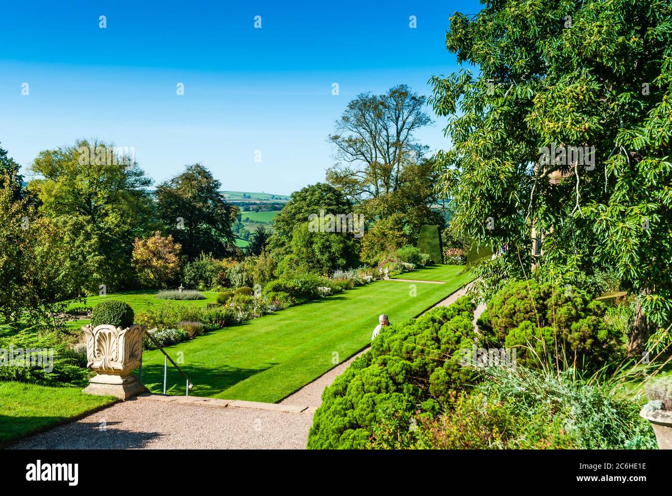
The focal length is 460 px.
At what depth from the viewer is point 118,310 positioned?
8453mm

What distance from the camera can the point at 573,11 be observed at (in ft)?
29.4

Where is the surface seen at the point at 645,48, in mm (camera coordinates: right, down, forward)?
(5488, -3538, 8219)

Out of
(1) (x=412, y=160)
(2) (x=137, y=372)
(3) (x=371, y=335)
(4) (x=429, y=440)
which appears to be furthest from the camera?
(1) (x=412, y=160)

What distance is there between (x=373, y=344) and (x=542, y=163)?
5.30 metres

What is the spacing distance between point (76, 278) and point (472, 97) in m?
9.99

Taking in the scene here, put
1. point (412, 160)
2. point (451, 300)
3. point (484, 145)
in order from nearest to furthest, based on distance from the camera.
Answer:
1. point (484, 145)
2. point (451, 300)
3. point (412, 160)

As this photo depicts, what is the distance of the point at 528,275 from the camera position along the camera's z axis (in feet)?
30.2

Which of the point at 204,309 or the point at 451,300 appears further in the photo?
the point at 451,300

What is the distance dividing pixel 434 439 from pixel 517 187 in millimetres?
5855

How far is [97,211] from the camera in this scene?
35.4 metres

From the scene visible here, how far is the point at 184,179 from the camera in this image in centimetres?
4072

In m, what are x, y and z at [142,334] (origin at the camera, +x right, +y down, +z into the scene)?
(-3.64, 1.63, 8.76)

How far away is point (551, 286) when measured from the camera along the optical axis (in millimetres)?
7723

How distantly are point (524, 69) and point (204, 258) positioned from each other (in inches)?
935

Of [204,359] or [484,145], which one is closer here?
[484,145]

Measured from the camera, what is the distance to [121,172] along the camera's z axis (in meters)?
35.5

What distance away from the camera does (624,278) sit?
800cm

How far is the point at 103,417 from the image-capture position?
23.9 ft

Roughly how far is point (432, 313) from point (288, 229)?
104 feet

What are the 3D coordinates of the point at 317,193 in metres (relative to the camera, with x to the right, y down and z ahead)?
(-1.45, -4.32, 36.72)

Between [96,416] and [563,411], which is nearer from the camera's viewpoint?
[563,411]

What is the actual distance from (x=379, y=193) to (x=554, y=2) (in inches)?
1243
